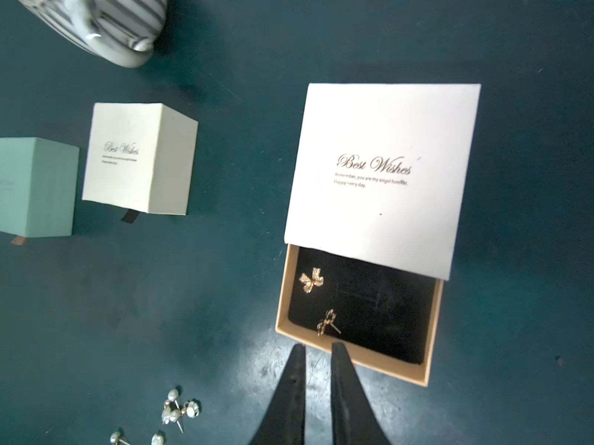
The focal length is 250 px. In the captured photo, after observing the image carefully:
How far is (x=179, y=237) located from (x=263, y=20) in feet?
0.633

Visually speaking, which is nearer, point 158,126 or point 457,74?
point 457,74

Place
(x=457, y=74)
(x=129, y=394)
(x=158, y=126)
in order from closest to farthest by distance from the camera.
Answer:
(x=457, y=74)
(x=158, y=126)
(x=129, y=394)

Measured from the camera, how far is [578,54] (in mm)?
134

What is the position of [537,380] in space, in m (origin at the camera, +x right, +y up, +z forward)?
(0.137, -0.084, 0.137)

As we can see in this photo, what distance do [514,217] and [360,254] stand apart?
0.095 m

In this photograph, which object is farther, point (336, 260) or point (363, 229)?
point (336, 260)

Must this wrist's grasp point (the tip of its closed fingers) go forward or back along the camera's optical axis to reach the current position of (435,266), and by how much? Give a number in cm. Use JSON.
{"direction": "forward", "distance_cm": 3.1}

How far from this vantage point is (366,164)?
0.462ft

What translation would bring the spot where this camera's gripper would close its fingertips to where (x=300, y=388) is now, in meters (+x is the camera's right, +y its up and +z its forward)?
(-0.008, 0.000, -0.013)

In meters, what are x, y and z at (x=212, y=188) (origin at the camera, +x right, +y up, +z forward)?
(-0.074, 0.028, 0.225)

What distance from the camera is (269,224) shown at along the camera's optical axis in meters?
0.204

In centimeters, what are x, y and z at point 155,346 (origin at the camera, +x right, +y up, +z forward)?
(-13.3, -11.0, 24.3)

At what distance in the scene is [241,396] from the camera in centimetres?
20.7

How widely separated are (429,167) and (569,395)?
141 millimetres

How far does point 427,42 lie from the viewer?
0.538 ft

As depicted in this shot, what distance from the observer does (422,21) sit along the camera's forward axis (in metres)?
0.166

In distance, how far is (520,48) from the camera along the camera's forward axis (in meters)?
0.145

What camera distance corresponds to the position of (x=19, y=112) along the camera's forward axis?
1.145 ft

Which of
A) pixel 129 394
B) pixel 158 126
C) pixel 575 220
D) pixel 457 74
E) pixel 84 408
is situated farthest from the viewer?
pixel 84 408

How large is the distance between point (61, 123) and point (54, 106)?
1.11 inches

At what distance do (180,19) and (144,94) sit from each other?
0.078m

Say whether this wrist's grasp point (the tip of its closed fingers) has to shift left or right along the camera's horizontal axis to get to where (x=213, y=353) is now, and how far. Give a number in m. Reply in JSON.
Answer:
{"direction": "left", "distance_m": 0.081}

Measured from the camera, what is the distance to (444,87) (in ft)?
0.416

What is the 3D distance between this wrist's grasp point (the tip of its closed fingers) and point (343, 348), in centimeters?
1.1

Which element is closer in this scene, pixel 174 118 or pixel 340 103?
pixel 340 103

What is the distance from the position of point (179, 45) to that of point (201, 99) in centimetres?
6.3
